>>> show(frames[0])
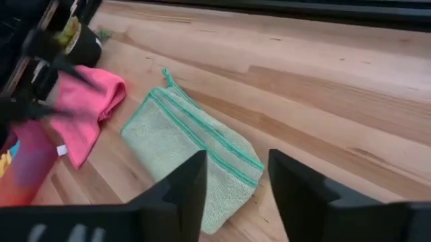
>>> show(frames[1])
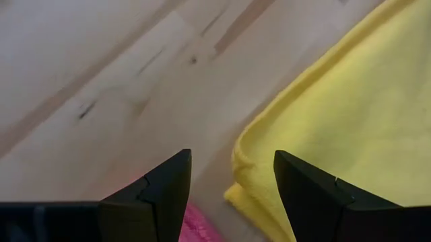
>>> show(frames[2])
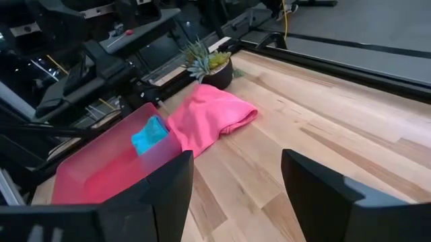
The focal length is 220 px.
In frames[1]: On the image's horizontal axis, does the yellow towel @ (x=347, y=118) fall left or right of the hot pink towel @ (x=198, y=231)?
right
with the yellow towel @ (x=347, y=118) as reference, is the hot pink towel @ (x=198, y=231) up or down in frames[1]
down
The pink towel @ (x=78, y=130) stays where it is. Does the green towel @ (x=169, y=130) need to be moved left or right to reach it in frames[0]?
left
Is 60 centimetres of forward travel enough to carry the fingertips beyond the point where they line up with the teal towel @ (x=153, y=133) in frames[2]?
yes
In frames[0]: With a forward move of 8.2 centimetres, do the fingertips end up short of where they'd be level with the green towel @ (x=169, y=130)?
yes
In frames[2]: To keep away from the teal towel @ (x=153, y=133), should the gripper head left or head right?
right
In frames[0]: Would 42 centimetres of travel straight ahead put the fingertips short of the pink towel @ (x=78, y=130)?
no
